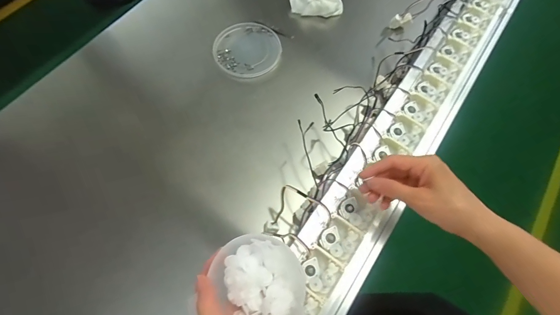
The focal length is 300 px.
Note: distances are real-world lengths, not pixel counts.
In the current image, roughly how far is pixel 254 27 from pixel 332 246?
0.589 m

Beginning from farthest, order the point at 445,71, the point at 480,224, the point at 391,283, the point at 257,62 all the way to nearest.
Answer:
the point at 257,62 → the point at 391,283 → the point at 445,71 → the point at 480,224

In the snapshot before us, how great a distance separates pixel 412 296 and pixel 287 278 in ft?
1.221

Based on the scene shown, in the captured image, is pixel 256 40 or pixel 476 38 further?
pixel 256 40

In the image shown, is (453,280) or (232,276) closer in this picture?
(232,276)

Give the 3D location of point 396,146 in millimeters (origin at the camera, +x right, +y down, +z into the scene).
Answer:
(180, -17, 458)

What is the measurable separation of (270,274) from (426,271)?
381mm

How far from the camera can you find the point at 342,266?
15.06 inches

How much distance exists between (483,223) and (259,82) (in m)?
0.530

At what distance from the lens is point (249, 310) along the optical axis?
0.296 metres

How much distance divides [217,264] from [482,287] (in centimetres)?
45.6

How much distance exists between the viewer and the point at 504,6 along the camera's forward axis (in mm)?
613

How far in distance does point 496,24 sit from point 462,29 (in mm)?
77

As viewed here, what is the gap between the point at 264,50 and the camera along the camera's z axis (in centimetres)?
71.5

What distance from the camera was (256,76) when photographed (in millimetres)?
694

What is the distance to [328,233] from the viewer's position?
404 mm

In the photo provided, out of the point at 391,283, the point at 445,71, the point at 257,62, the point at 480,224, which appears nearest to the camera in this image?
the point at 480,224

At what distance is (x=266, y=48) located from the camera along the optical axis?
2.355 ft

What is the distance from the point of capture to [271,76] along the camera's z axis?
70.8 cm

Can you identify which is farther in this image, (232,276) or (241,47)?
(241,47)

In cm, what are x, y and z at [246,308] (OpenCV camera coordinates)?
(-3.3, 15.1, 29.6)

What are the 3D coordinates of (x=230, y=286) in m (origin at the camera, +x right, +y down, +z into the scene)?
(-0.051, 0.133, 0.307)

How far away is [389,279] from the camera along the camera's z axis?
57.8 centimetres
